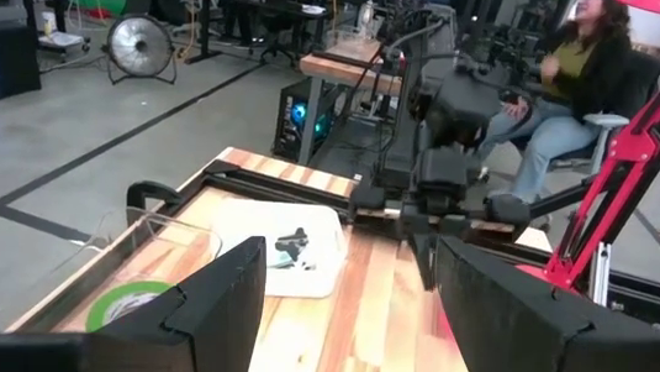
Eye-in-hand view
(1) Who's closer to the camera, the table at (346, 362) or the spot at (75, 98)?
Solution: table at (346, 362)
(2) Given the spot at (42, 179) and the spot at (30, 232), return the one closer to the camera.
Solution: spot at (30, 232)
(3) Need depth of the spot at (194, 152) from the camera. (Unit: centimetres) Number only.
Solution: 269
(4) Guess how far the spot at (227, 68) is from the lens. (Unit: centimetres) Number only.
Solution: 452
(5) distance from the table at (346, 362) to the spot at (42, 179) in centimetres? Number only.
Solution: 226
